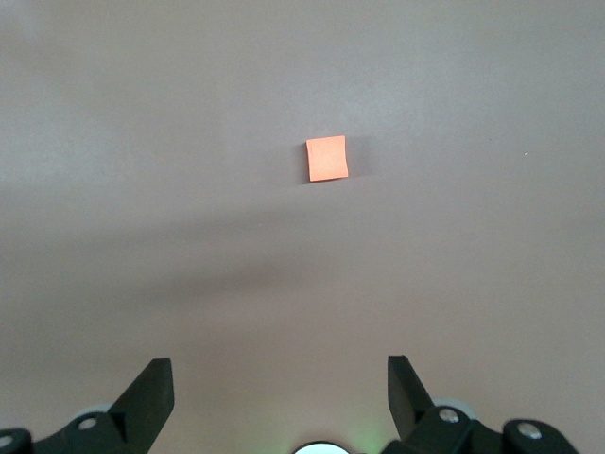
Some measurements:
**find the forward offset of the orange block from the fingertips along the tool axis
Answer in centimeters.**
It's 41 centimetres.

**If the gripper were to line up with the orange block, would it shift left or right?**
Right!

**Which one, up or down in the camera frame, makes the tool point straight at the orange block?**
Head up to aim at the orange block.

